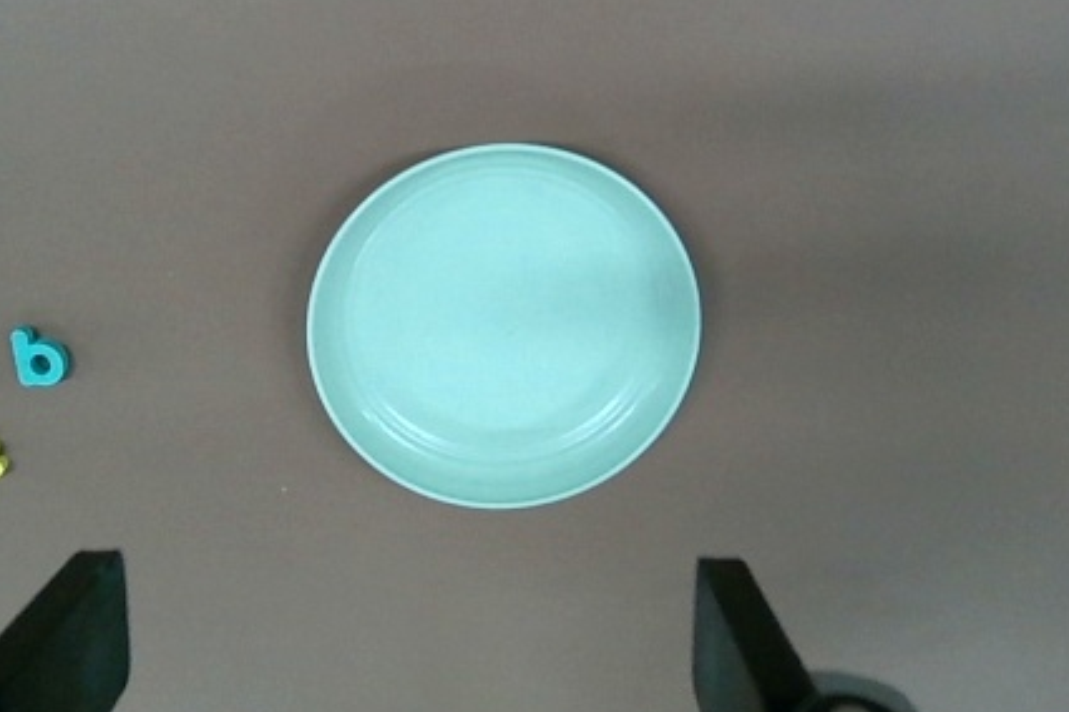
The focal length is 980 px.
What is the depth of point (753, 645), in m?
0.121
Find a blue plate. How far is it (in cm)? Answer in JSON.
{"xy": [504, 335], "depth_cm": 51.4}
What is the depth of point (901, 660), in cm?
59.3
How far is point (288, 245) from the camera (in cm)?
49.9
